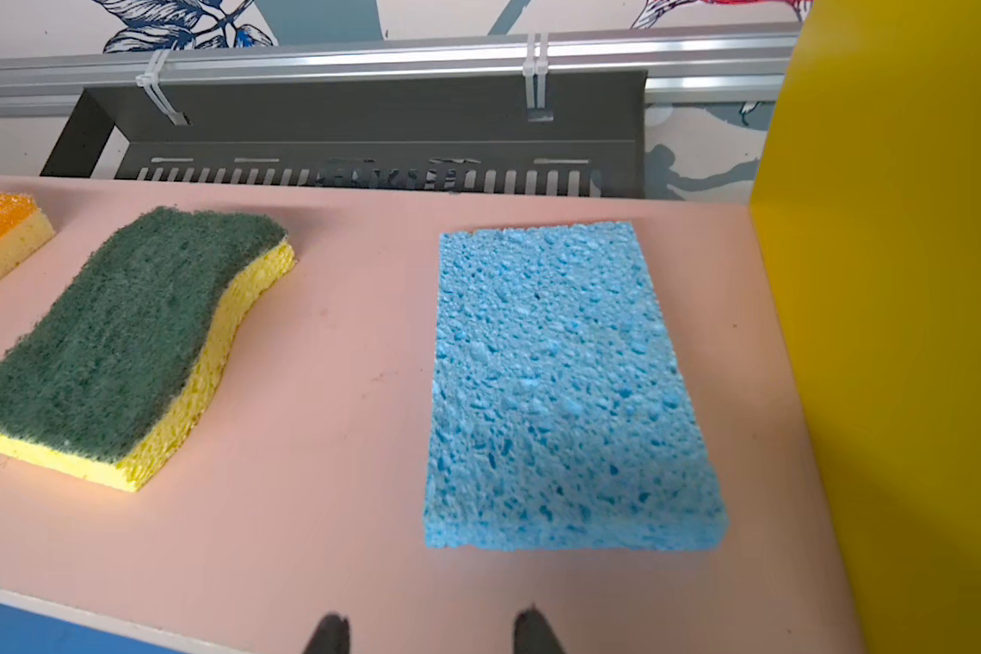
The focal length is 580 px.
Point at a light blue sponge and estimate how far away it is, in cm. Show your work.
Pixel: (568, 460)
Edges: (434, 386), (684, 386)
Size in the image = 684 - 434 = 250 px
True size: about 7.2 cm
Distance = focal length * true size / size in the image = 580 * 7.2 / 250 = 16.7 cm
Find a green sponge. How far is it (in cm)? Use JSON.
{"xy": [92, 399], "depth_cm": 17.9}
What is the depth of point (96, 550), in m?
0.166
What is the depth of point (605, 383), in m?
0.171
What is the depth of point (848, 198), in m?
0.159
